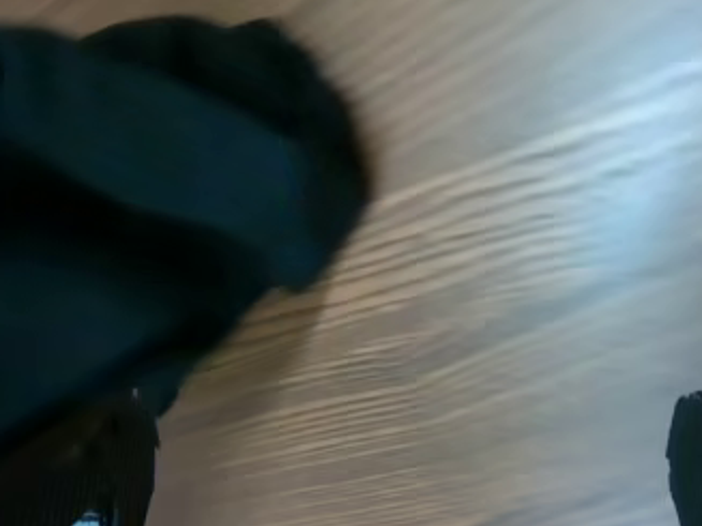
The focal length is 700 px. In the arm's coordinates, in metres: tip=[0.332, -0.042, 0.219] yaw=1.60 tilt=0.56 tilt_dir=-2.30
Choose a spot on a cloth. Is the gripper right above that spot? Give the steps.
Cloth: at (33, 205)
Where the gripper would land: (633, 227)
Offset right in the image ≈ -0.239 m
Offset up in the image ≈ 0.008 m
Image right, in the arm's axes = (cos(yaw), sin(yaw)) = (cos(1.60), sin(1.60)) = (-0.029, 1.000)
Image up, in the arm's axes = (-sin(yaw), cos(yaw)) = (-1.000, -0.029)
Move = offset right * image right + offset up * image up = -0.239 * (-0.029, 1.000) + 0.008 * (-1.000, -0.029) = (-0.001, -0.239) m
New position = tip + move = (0.332, -0.042) + (-0.001, -0.239) = (0.331, -0.281) m
Length of the move = sqrt((-0.001)^2 + (-0.239)^2) = 0.239 m
Lined up (within 0.02 m)? 0.239 >= 0.02, so no
